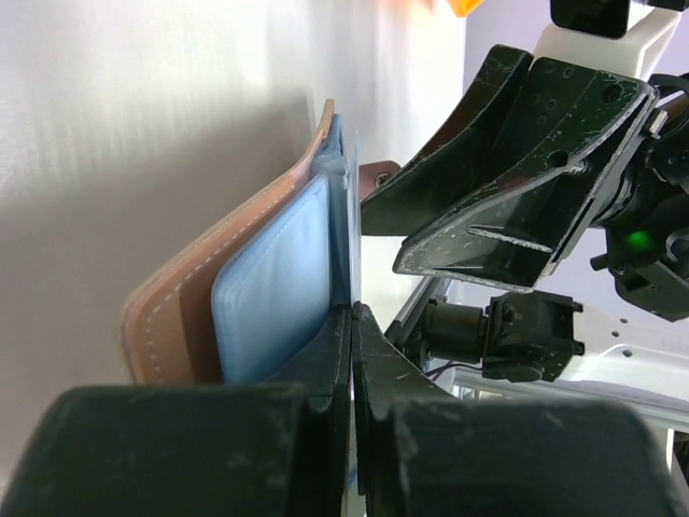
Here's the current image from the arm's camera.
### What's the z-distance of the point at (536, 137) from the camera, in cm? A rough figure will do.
20

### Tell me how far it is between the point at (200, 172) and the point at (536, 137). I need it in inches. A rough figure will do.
6

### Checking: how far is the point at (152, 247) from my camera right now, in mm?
122

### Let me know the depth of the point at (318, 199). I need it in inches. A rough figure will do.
5

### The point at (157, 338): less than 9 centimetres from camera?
yep

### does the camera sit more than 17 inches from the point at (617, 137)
nope

